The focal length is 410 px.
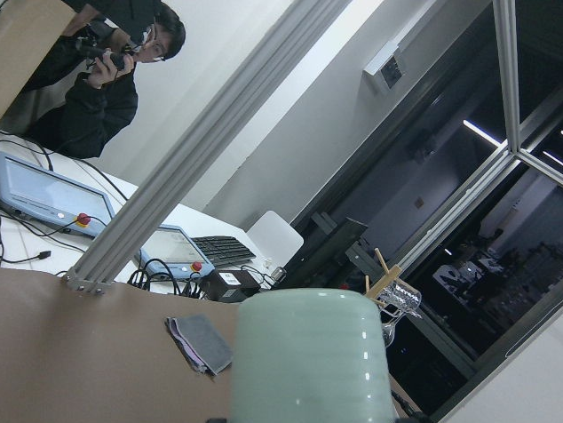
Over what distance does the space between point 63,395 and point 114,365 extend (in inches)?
3.88

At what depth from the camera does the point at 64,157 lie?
126.7 cm

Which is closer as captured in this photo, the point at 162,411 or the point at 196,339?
the point at 162,411

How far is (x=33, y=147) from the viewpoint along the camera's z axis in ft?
3.83

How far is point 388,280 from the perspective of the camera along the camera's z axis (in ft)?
3.68

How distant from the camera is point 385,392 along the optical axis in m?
0.13

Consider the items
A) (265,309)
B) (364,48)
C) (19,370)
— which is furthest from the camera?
(364,48)

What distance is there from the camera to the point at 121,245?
2.119 feet

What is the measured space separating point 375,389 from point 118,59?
1.25 meters

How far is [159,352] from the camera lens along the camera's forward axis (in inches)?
26.82

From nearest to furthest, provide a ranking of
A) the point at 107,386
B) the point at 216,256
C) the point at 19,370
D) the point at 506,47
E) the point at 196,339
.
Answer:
the point at 19,370 → the point at 107,386 → the point at 196,339 → the point at 506,47 → the point at 216,256

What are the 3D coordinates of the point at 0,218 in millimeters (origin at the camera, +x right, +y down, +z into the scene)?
(-562, 13, 823)

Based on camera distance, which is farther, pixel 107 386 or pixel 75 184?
pixel 75 184

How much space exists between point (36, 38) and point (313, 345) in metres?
1.07

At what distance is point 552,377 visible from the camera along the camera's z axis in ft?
7.06

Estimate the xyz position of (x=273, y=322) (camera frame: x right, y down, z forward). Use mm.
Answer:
(-3, 35, 131)

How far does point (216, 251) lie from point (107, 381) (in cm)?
92.7

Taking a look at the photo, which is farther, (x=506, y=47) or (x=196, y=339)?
(x=506, y=47)

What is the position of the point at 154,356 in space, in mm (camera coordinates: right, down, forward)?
(-204, 234, 664)

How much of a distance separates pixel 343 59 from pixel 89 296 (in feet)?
7.36

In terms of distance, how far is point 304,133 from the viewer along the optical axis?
2.76m

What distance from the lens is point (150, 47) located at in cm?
134.8

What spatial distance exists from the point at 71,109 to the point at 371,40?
6.319 ft
